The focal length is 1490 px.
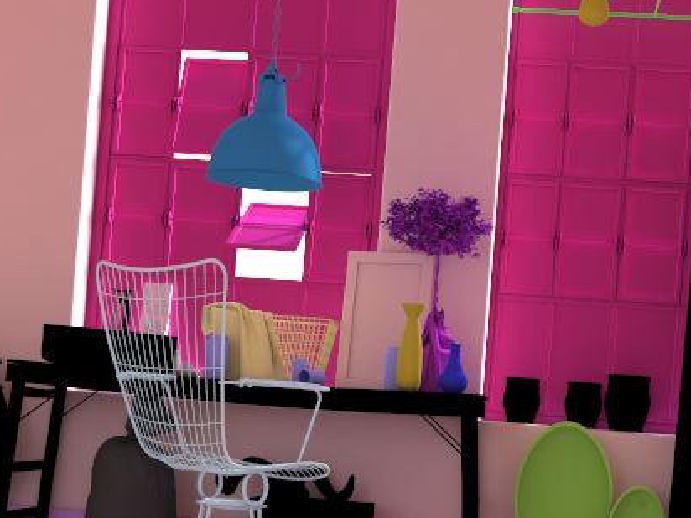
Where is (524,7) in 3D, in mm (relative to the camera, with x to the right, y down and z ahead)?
(890, -1242, 7535)

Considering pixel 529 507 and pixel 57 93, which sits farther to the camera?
pixel 57 93

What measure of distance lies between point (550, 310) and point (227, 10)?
2.24m

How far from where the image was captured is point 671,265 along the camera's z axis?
728 centimetres

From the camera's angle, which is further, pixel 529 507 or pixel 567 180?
pixel 567 180

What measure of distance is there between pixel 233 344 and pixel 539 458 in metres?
1.53

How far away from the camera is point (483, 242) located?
7203 millimetres

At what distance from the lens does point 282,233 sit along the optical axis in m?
7.47

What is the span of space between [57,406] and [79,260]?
2.45ft

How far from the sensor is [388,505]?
7.12 m

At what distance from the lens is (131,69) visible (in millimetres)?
7760

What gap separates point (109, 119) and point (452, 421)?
2348 millimetres

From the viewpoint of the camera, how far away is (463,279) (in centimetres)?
720

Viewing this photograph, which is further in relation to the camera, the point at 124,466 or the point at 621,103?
the point at 621,103

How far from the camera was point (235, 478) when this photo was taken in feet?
22.6

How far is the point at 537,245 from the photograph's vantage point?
7.38 meters

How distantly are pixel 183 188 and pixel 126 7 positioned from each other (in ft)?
3.22

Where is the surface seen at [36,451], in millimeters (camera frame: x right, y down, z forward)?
(-1539, 959, 7374)

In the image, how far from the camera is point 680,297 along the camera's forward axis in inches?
286

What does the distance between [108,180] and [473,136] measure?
1894mm

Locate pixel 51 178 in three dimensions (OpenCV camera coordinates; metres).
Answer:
(-1.47, -0.39, 7.52)
